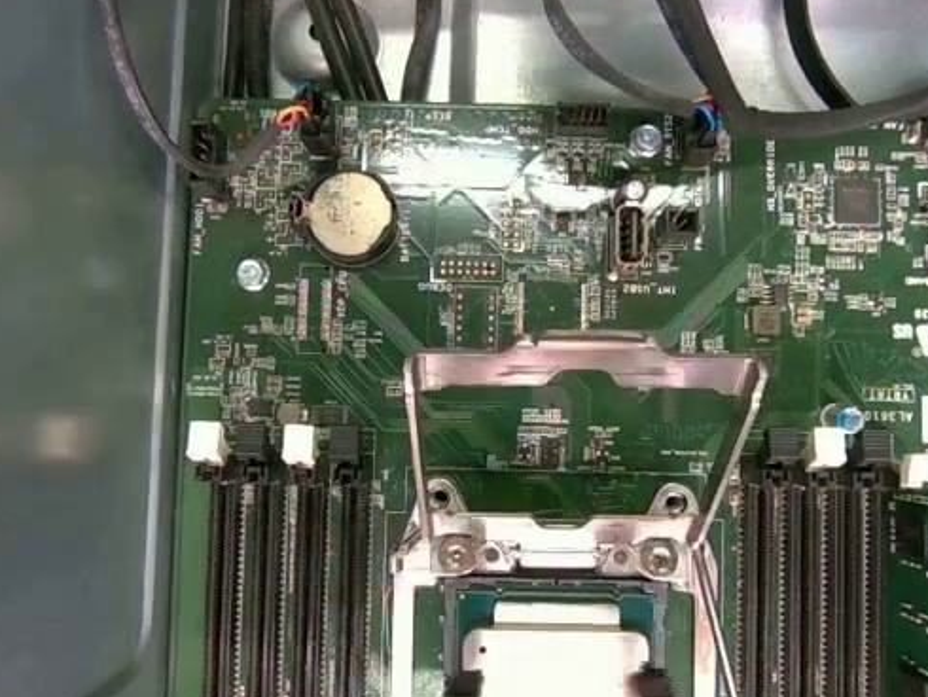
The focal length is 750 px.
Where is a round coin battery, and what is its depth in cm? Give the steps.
Position in the image: (353, 214)
Endpoints: (320, 245), (383, 182)
Apparent span = sqrt((383 - 320)^2 + (245 - 182)^2) = 89 px
Physical span: about 2.1 cm
Depth = focal length * physical span / apparent span = 750 * 2.1 / 89 = 17.7 cm
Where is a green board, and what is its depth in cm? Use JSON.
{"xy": [843, 298], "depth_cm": 18.1}
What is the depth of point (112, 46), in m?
0.143
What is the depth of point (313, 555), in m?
0.174
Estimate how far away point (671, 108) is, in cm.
15.5
